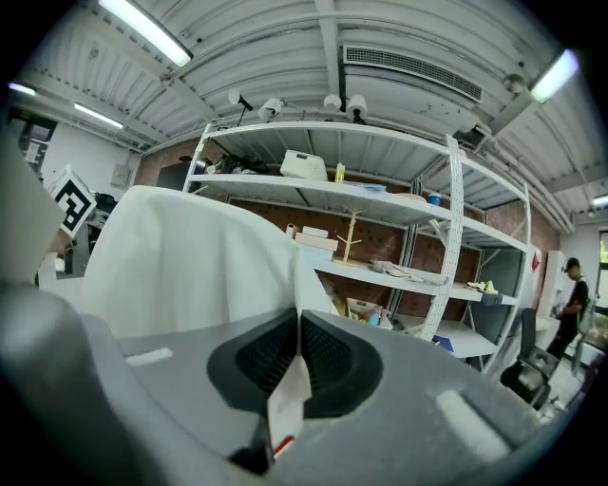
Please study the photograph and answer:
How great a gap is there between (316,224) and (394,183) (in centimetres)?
86.3

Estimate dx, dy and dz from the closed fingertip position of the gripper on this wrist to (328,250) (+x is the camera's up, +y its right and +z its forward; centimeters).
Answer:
(-0.1, 15.9, 67.0)

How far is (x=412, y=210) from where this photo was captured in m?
0.657

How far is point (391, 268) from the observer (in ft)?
2.353

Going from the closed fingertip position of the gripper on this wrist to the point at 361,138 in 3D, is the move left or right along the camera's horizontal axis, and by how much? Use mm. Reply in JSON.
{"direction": "right", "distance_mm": 406}

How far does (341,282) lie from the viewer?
1315mm

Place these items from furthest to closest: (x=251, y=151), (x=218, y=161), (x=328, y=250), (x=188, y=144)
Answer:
1. (x=188, y=144)
2. (x=251, y=151)
3. (x=218, y=161)
4. (x=328, y=250)

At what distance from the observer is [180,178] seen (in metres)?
1.301

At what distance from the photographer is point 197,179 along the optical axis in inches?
38.37

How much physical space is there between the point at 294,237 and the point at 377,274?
1.695 feet

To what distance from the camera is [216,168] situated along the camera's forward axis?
99.9cm

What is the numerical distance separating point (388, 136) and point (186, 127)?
3474mm

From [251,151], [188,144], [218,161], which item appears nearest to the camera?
[218,161]

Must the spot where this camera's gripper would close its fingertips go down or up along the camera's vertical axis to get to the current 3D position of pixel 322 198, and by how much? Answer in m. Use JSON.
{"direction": "up", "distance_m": 0.348}

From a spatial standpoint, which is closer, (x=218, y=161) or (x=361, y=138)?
(x=361, y=138)

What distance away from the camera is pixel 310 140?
93.8 centimetres

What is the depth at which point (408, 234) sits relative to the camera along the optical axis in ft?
3.678

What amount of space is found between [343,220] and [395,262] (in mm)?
649

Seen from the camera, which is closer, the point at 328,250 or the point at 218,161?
the point at 328,250

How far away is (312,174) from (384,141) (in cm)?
54.6

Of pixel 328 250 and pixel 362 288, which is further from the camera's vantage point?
pixel 362 288

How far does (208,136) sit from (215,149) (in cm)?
101.6

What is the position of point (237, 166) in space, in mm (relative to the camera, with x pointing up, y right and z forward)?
(549, -471, 948)

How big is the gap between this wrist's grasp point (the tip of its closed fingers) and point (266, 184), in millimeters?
857

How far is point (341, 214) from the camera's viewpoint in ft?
4.251

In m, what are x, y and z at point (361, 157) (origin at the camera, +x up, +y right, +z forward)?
(0.661, 0.483, 0.994)

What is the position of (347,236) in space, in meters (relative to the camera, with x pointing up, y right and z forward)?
(0.032, 0.440, 1.312)
